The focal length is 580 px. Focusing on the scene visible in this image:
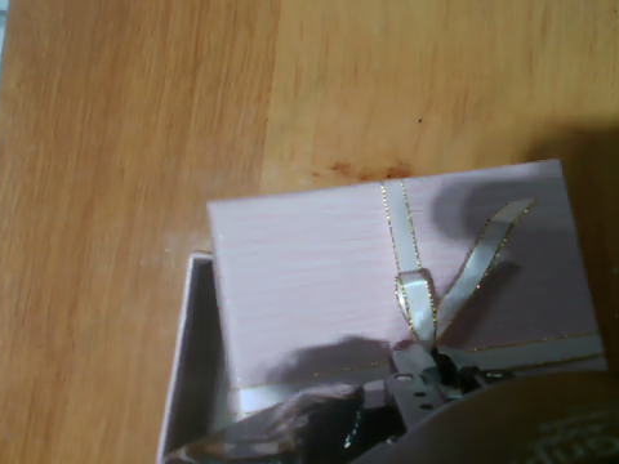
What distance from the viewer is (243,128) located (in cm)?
34.9

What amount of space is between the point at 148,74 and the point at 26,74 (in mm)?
74

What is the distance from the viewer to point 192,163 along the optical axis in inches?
13.79

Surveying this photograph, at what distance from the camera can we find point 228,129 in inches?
13.76

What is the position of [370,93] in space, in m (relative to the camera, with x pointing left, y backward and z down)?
(-0.036, -0.345, -0.082)

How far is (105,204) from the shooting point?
13.88 inches

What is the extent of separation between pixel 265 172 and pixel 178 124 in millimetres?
59

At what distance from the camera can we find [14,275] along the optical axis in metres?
0.354

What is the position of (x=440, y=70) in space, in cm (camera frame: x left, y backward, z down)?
(-7.7, -34.3, -9.5)

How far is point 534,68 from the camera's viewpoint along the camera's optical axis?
339 millimetres

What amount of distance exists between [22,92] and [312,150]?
0.583 ft

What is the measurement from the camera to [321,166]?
34.5cm

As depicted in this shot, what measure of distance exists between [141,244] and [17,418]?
0.126 metres

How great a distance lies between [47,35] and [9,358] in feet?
0.638

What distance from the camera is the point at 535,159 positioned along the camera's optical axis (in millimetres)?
339

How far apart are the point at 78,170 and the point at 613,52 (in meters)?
0.323

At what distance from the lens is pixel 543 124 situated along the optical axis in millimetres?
339

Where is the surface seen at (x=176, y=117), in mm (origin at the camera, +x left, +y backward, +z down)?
(79, -352, -68)
